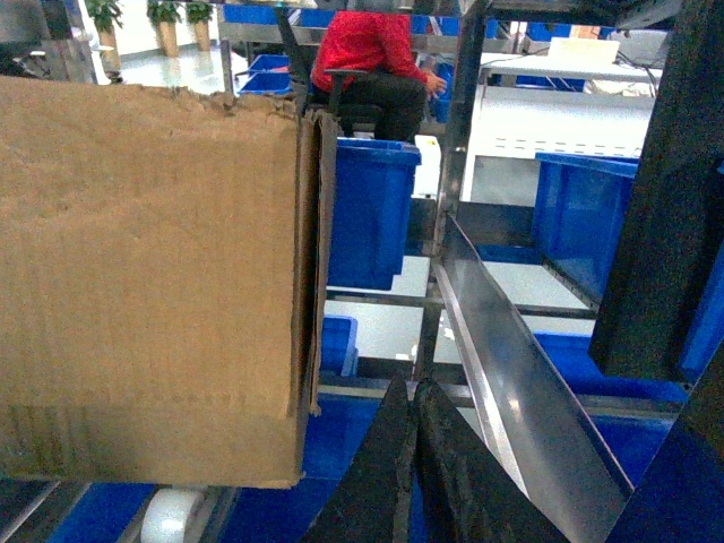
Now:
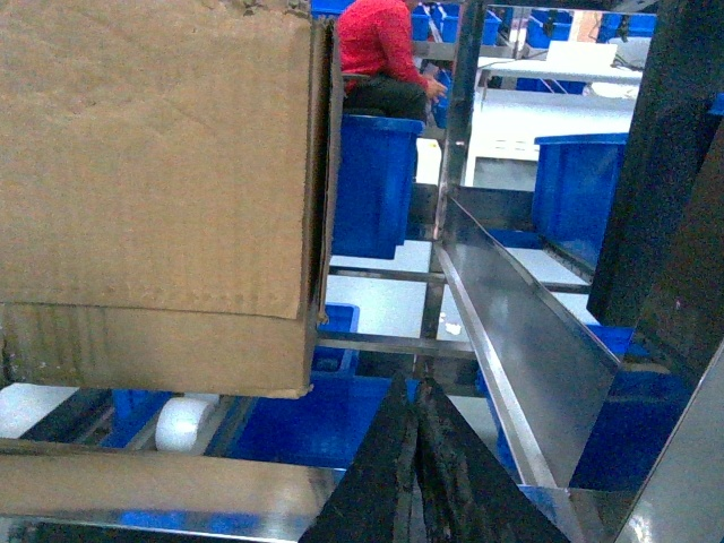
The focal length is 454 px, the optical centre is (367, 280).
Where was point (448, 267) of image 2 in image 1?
[447, 291]
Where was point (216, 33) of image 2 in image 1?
[195, 136]
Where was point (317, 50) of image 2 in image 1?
[304, 149]
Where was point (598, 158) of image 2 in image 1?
[601, 183]
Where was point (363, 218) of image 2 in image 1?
[360, 248]
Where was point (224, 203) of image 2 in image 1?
[208, 306]
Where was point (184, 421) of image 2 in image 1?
[171, 519]
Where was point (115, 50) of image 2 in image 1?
[87, 154]
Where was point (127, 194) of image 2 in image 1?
[104, 298]
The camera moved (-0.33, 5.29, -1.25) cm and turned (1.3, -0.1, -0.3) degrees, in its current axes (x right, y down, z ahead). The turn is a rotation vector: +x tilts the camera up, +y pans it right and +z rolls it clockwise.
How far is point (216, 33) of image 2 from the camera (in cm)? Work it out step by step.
Same point in image 1: (195, 136)
Lens distortion: small
With the camera's turn undone = (195, 136) rotated by (-1.3, 0.1, 0.3) degrees = (198, 146)
Shift in y = 146 - 33 = 113 px
Pixels from centre = 146 - 280 = -134 px
Depth = (focal length * move down - pixels from centre * move ahead) / shift = (454 * 5.29 - (-134) * (-1.25)) / 113 = (2401.66 - 167.5) / 113 = 2234.16 / 113 = 19.8 cm
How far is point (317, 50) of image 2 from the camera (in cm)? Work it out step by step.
Same point in image 1: (304, 149)
Lens distortion: small
With the camera's turn undone = (304, 149) rotated by (-1.3, 0.1, 0.3) degrees = (306, 160)
Shift in y = 160 - 50 = 110 px
Pixels from centre = 160 - 280 = -120 px
Depth = (focal length * move down - pixels from centre * move ahead) / shift = (454 * 5.29 - (-120) * (-1.25)) / 110 = (2401.66 - 150) / 110 = 2251.66 / 110 = 20.5 cm
